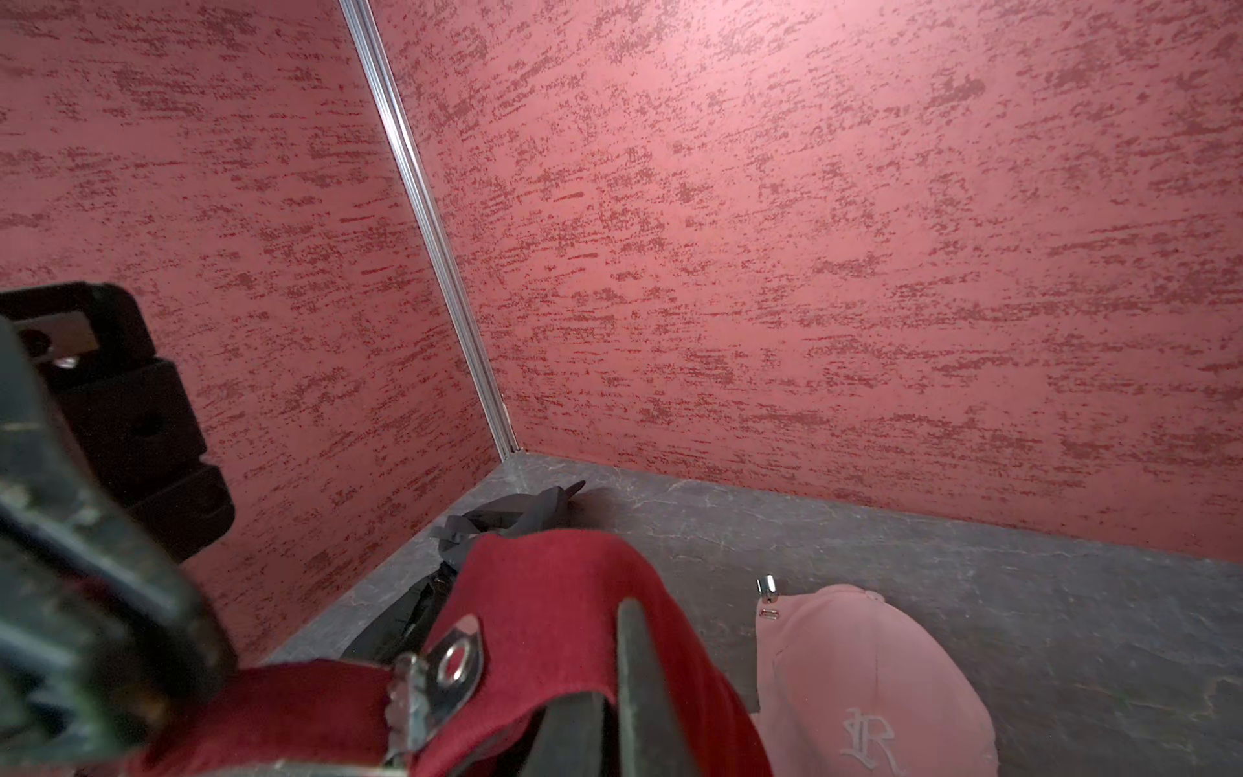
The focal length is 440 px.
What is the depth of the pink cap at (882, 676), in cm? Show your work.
Physical size ≈ 17.2 cm
Opposite edges: (756, 676), (964, 676)
Size in the image = 964 − 756 = 208 px
Depth = focal length × physical size / size in the image = 440 × 17.2 / 208 = 36.4 cm
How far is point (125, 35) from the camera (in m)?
0.554
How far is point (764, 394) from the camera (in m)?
0.634
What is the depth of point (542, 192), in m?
0.708
